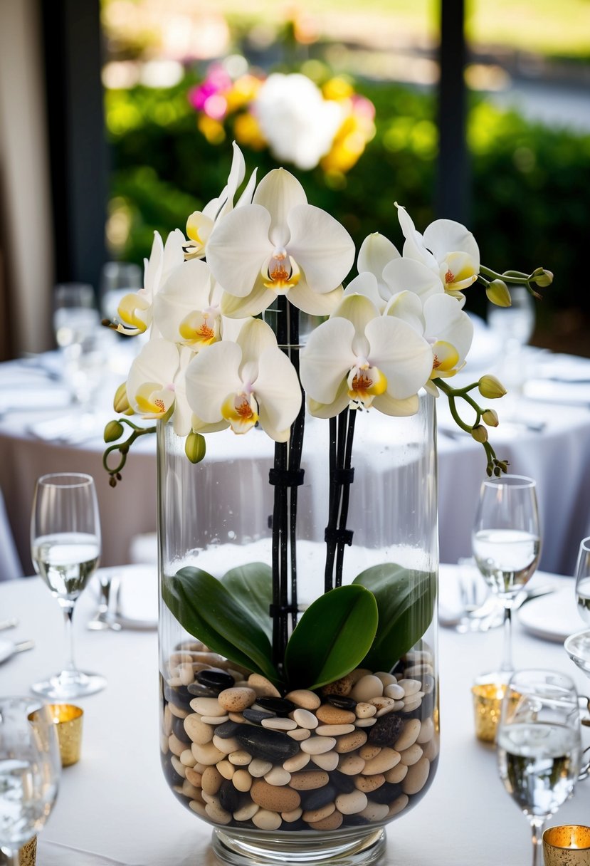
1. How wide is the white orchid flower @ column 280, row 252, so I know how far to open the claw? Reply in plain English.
From the image, the width of the white orchid flower @ column 280, row 252 is estimated at 0.10 meters.
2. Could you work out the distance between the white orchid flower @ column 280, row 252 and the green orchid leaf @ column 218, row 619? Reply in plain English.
The white orchid flower @ column 280, row 252 and the green orchid leaf @ column 218, row 619 sit about 0.29 meters from each other.
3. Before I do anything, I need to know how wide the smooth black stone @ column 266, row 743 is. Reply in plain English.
The smooth black stone @ column 266, row 743 is roughly 0.02 meters across.
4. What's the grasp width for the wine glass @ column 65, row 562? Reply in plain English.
The physical width of the wine glass @ column 65, row 562 comes out to 0.06 meters.
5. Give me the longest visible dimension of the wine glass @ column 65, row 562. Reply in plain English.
In the real world, the longest dimension of the wine glass @ column 65, row 562 is about 0.21 meters.
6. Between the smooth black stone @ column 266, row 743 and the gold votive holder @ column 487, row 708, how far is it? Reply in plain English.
Measured in 3D, the distance from the gold votive holder @ column 487, row 708 to the smooth black stone @ column 266, row 743 is 0.29 meters.
